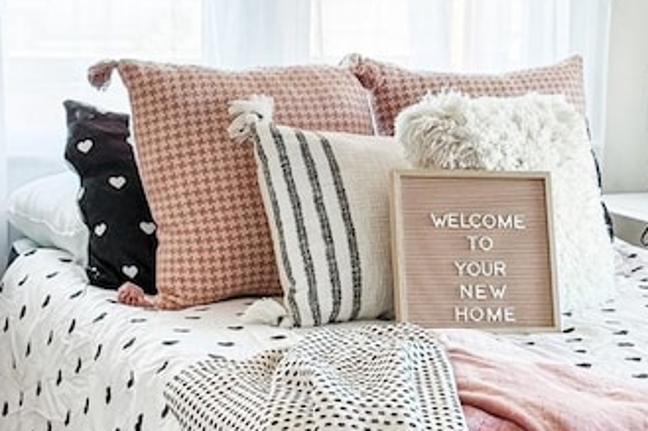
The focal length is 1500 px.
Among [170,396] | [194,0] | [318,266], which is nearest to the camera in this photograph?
[170,396]

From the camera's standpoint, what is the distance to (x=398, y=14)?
3744mm

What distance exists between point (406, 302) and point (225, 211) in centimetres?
39

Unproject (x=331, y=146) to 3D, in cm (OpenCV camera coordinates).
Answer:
(2, -13, 282)

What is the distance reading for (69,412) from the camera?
2720 mm

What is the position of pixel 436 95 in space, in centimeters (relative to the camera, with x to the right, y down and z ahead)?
(23, -25, 312)

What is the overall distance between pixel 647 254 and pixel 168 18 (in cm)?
122

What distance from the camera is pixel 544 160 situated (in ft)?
9.48

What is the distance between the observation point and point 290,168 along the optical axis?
2.77 meters

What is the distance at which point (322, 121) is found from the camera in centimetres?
297

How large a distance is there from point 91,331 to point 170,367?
1.19 feet

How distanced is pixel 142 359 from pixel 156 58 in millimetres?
1185

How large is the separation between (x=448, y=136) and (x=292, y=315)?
0.45 m

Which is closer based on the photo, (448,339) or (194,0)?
(448,339)

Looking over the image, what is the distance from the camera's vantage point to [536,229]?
2.84 metres

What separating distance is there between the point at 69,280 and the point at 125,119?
37 cm

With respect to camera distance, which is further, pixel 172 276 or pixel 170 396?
pixel 172 276

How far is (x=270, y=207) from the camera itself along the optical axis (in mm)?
2760

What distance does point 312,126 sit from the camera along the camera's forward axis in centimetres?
296

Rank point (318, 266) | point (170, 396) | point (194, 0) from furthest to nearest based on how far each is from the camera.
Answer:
point (194, 0)
point (318, 266)
point (170, 396)

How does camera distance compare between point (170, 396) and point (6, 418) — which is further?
point (6, 418)

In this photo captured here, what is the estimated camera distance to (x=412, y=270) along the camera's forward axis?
274cm

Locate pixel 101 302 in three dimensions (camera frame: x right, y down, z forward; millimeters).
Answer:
(-414, 162, 2821)
